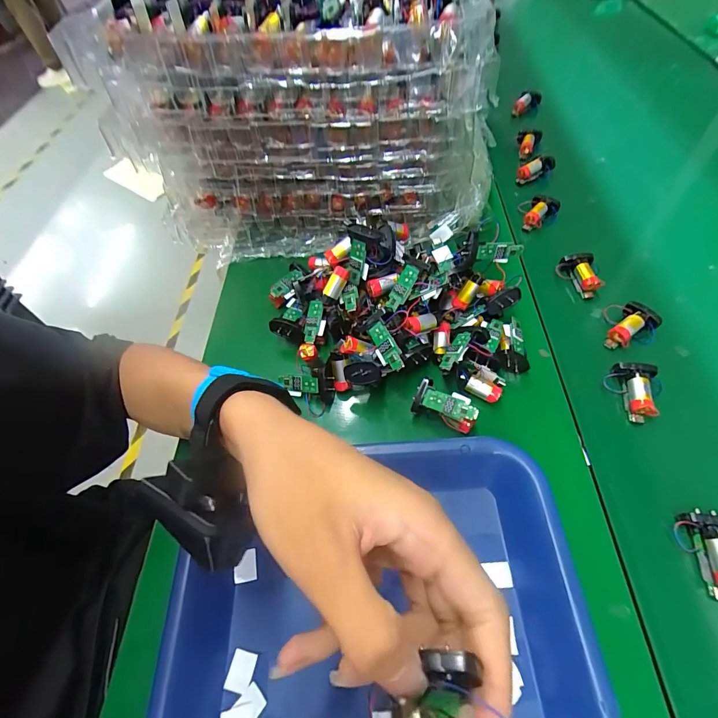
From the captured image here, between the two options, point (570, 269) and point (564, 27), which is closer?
point (570, 269)

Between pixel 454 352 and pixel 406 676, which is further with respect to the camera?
pixel 454 352

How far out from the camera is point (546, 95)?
24.38 inches

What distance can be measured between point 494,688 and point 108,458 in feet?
1.108

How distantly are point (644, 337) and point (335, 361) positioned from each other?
29.2 centimetres

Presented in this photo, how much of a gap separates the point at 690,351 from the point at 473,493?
0.824ft

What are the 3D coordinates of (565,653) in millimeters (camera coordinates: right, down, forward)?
(132, 189, 241)

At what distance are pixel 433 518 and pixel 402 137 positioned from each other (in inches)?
12.67

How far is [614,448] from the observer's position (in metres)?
0.311

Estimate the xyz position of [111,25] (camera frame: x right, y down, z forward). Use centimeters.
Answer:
(-18.7, -25.1, 28.4)

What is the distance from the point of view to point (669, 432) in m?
0.308

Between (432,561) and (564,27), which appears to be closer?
(432,561)

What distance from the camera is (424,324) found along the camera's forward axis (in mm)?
322

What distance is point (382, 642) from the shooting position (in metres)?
0.115

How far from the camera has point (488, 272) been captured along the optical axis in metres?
0.365

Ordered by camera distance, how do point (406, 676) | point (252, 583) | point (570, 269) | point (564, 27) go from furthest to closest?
point (564, 27) → point (570, 269) → point (252, 583) → point (406, 676)

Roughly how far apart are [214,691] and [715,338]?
0.494 m

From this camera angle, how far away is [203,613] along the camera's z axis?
0.256 meters

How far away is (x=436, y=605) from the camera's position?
156mm

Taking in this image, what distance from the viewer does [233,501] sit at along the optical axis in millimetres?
194

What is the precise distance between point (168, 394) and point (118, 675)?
18.9 centimetres

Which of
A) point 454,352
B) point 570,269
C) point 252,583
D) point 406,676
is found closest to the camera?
point 406,676

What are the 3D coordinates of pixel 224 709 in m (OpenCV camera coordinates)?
(-0.081, 0.212, 0.228)
